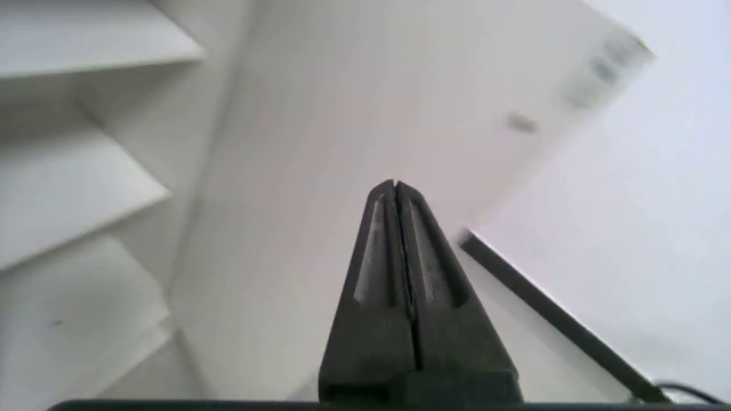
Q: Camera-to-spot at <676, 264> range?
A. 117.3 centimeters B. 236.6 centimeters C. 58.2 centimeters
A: C
